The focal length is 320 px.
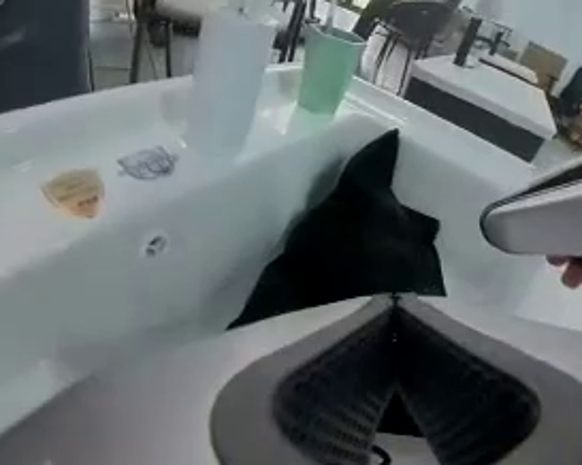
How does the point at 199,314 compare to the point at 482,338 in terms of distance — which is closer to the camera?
the point at 482,338

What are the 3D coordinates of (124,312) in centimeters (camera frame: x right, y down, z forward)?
(-11.8, 6.0, 23.7)

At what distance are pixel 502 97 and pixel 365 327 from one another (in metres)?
0.877

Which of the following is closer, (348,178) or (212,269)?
(212,269)

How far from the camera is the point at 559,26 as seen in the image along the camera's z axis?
8.324ft

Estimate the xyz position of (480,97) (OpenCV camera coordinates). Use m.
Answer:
(0.456, -0.317, 0.638)

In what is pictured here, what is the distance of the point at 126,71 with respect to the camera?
143.4 centimetres

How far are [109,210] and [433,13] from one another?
102.45 inches

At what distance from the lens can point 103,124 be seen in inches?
9.36

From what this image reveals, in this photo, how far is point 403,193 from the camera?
1.284 ft

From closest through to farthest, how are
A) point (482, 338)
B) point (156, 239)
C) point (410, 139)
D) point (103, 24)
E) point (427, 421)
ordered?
point (482, 338) → point (427, 421) → point (156, 239) → point (410, 139) → point (103, 24)

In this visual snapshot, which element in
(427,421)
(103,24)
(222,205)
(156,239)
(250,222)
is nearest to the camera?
(427,421)

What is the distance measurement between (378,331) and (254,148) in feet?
0.705

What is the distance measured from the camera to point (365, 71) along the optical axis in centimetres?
232.5

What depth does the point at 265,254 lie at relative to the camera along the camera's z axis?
0.357m

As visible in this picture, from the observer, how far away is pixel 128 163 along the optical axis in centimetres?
23.5

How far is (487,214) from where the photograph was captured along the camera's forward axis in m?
0.149

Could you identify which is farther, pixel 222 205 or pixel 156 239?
pixel 222 205

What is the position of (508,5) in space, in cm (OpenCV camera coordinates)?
(270.9, -285.1, 276.9)

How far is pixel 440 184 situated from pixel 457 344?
1.070ft

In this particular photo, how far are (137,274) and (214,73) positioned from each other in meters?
0.149

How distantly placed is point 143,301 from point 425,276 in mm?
246

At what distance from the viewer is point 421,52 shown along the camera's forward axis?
220.5 centimetres
